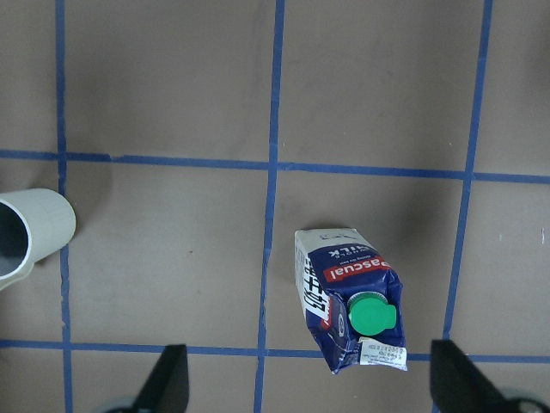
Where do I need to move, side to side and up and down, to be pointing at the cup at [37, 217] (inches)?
I'd say 10 in to the left and 1 in up.
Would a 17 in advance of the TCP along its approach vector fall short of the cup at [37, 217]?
Nope.
